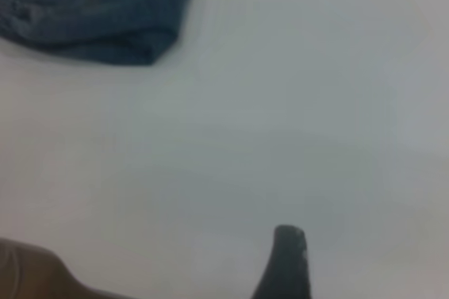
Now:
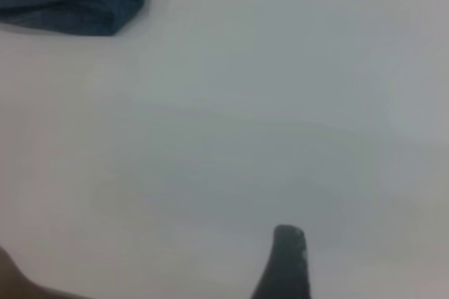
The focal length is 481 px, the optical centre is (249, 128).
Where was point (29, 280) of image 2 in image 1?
[80, 283]
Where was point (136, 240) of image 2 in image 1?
[173, 248]
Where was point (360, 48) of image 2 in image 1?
[373, 76]
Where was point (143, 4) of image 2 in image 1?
[177, 36]
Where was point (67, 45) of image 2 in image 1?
[109, 75]
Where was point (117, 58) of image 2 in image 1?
[153, 86]
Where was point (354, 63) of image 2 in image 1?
[367, 89]
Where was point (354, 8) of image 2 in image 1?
[368, 39]
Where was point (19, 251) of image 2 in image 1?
[70, 257]
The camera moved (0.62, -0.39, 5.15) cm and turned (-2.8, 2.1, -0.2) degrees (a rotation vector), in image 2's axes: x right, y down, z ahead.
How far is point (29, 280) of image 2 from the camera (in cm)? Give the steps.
Match in image 1: (80, 283)
Lens distortion: small
Corrected for the turn = (80, 283) rotated by (2.8, -2.1, 0.2) degrees = (62, 259)
Shift in x = 62 - 29 = 33 px
Pixels from centre = 62 - 249 = -187 px
Depth = (focal length * move right - pixels from centre * move ahead) / shift = (481 * 0.62 - (-187) * 5.15) / 33 = (298.22 - (-963.05)) / 33 = 1261.27 / 33 = 38.2 cm
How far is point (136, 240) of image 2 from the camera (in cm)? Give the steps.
Match in image 1: (173, 248)
Lens distortion: small
Corrected for the turn = (173, 248) rotated by (2.8, -2.1, 0.2) degrees = (155, 224)
Shift in x = 155 - 136 = 19 px
Pixels from centre = 155 - 249 = -94 px
Depth = (focal length * move right - pixels from centre * move ahead) / shift = (481 * 0.62 - (-94) * 5.15) / 19 = (298.22 - (-484.1)) / 19 = 782.32 / 19 = 41.2 cm
